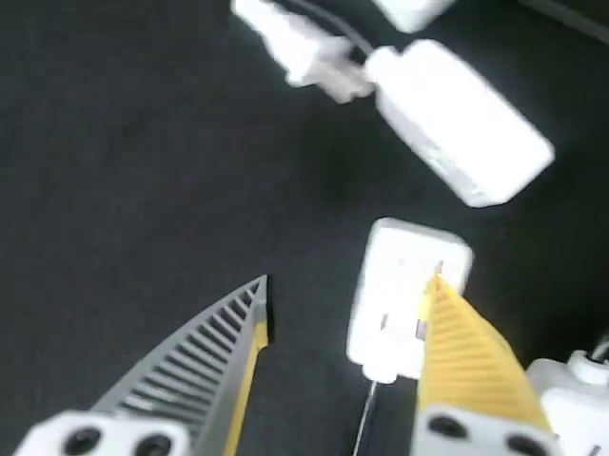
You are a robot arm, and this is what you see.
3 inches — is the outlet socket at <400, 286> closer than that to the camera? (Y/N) N
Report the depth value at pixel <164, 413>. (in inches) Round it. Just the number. 3
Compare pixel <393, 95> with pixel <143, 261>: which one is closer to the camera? pixel <393, 95>
